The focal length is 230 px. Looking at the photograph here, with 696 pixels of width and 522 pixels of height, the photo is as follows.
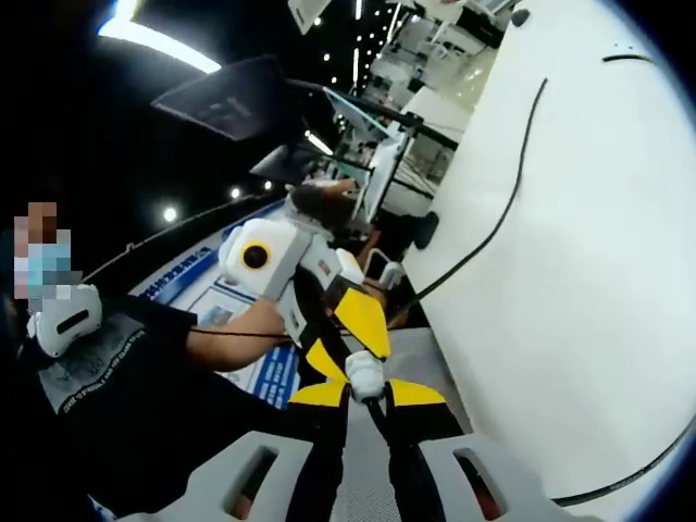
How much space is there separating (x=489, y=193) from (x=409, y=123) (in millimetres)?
408

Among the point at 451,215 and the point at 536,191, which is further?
the point at 451,215

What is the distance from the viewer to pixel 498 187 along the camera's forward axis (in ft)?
1.052

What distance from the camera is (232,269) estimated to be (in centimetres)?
18.0

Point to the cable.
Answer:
[381, 422]

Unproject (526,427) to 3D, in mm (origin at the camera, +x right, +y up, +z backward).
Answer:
(162, -151, -137)

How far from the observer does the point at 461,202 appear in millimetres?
431

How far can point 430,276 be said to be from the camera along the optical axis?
1.529ft

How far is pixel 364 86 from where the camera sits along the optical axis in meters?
4.061

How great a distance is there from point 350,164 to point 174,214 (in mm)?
1990

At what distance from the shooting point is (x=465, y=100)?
216.4cm

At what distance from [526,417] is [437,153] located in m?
2.379

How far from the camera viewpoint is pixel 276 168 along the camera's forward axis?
120.4 centimetres

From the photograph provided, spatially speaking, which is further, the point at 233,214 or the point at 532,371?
the point at 233,214

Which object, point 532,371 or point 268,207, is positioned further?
point 268,207

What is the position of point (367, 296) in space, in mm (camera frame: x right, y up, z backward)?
(5, -16, -143)

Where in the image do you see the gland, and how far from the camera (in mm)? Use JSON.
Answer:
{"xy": [364, 373], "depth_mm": 114}

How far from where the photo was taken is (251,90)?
1.412 ft

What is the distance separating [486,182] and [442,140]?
0.370 meters
